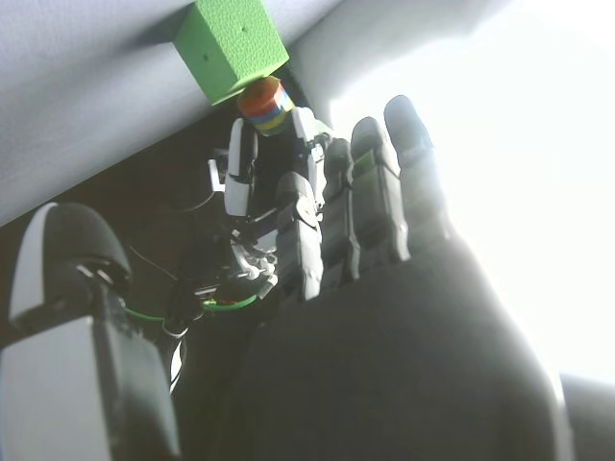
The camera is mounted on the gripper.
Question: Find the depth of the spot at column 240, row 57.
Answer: ~26.1 centimeters

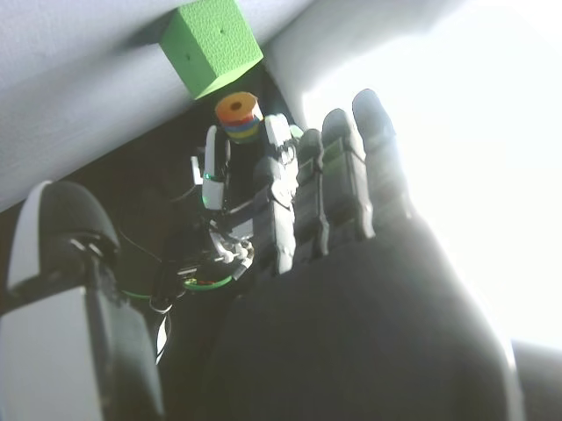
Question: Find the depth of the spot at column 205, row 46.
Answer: ~25.7 centimeters

